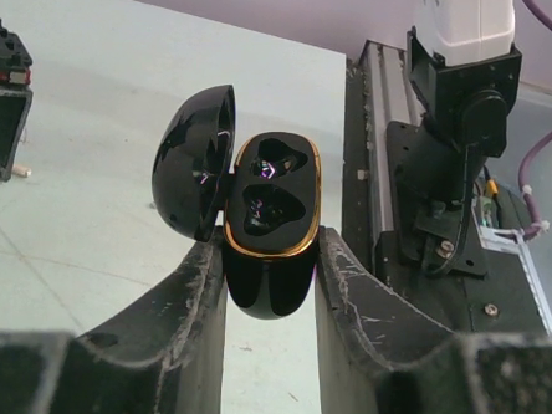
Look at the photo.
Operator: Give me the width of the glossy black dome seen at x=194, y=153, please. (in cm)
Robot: 1.7 centimetres
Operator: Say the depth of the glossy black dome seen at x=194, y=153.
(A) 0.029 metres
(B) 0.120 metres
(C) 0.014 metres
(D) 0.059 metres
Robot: B
